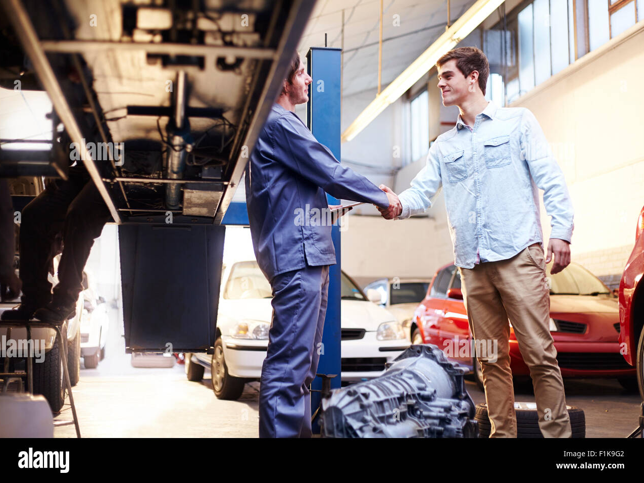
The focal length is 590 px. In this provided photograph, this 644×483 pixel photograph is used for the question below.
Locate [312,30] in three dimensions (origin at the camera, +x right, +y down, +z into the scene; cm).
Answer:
(-15, -355, 987)

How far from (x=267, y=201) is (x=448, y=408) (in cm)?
100

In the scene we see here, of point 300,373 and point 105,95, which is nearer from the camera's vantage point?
point 105,95

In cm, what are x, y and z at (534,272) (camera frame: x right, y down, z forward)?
(87, 13, 239)

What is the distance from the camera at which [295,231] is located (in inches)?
87.3

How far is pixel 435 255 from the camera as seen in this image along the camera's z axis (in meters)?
16.2

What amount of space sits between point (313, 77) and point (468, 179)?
1.17 meters

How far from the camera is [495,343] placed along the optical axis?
2.46m

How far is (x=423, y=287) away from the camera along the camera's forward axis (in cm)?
1126

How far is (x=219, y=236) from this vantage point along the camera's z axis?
331 centimetres

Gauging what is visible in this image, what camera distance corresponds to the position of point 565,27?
968cm

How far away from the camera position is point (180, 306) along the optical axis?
10.9 feet

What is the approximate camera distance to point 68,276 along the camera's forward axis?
2.89 metres

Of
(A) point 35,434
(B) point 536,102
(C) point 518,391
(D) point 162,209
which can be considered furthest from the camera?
(B) point 536,102

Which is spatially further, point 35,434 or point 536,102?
point 536,102

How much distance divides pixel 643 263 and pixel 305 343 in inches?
74.4

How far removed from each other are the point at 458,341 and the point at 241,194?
10.6m

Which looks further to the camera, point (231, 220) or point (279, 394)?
point (231, 220)

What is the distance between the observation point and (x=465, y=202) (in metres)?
2.60

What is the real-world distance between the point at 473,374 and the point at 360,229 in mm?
10379

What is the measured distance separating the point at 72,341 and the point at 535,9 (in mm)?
9929

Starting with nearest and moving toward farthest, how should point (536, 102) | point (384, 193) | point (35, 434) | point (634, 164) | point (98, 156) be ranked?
point (35, 434), point (98, 156), point (384, 193), point (634, 164), point (536, 102)

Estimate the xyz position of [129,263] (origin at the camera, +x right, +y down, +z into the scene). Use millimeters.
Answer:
(-1069, 122, 3254)
